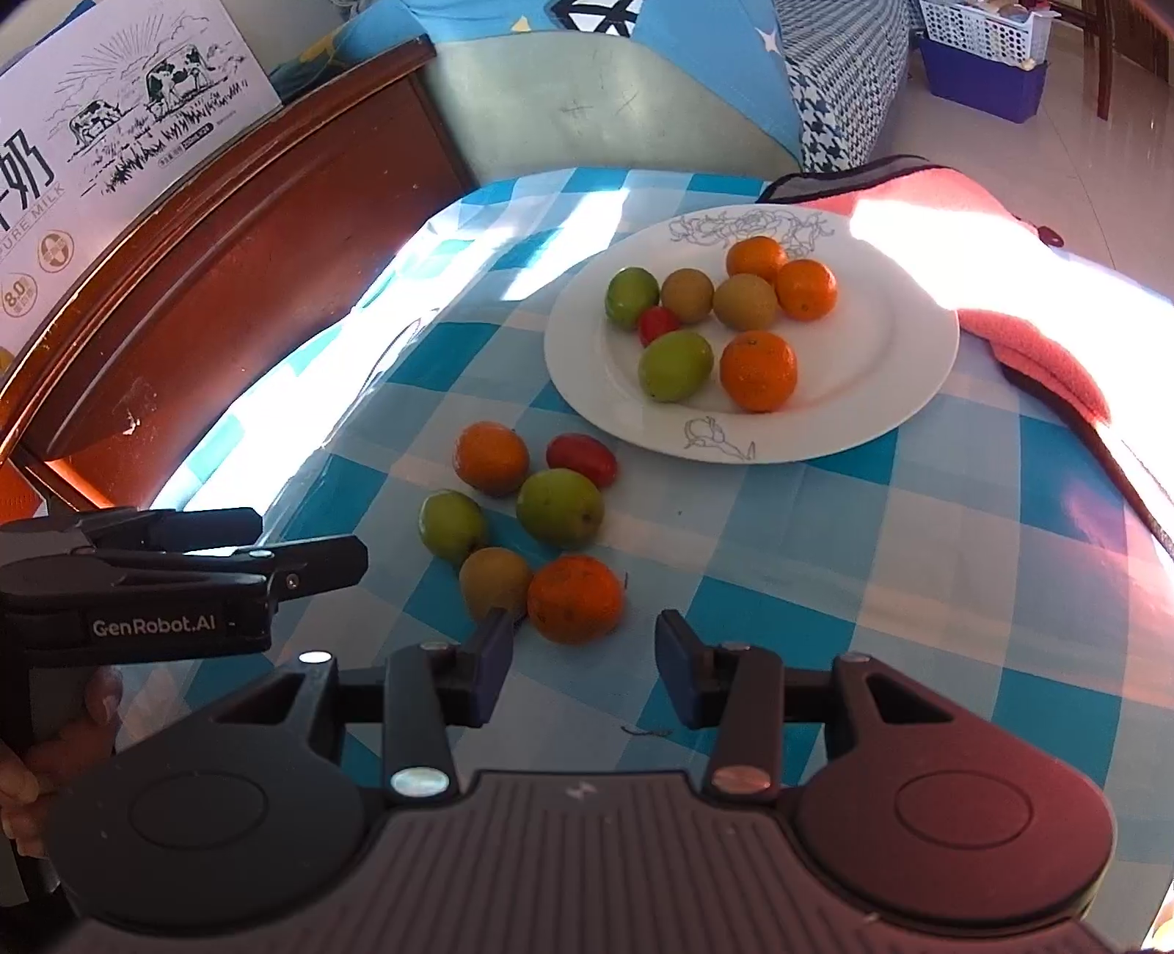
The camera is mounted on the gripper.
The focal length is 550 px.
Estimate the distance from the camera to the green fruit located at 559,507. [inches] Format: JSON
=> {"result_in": 7.7}
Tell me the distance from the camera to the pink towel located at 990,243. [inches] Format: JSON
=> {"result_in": 8.1}
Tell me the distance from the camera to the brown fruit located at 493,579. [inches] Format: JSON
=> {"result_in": 7.5}
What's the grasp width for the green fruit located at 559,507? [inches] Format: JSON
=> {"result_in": 1.3}
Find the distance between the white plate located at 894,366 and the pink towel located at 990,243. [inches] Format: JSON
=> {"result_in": 4.6}
